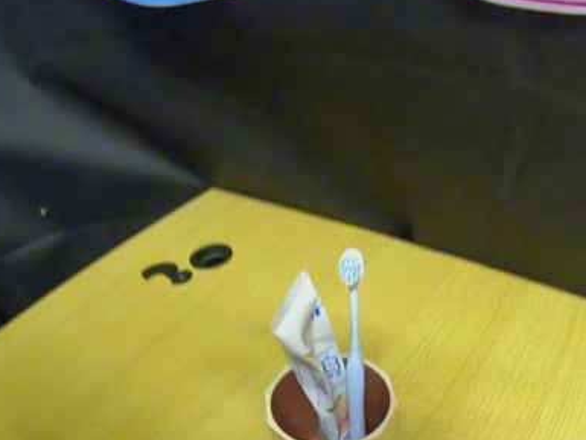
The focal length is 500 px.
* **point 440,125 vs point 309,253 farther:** point 309,253
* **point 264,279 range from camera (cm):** 53.8
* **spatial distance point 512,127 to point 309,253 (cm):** 29.7
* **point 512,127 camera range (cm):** 34.5
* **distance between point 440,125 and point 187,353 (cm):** 32.8
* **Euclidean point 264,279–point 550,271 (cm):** 30.5
